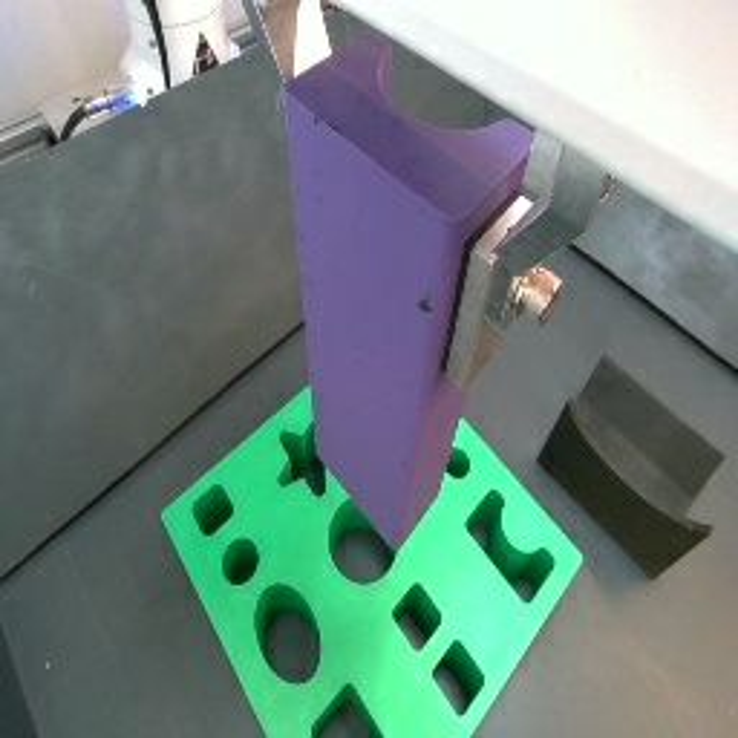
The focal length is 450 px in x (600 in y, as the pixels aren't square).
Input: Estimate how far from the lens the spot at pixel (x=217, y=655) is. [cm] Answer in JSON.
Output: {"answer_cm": 34.1}
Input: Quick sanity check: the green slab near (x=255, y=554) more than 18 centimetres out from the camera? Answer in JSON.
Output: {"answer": true}
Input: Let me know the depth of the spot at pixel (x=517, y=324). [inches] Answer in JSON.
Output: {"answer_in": 20.0}
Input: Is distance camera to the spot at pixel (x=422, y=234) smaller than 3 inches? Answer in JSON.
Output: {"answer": false}
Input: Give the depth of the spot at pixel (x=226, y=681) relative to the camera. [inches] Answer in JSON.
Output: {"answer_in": 13.1}
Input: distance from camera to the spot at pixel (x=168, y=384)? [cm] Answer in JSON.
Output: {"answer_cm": 41.5}
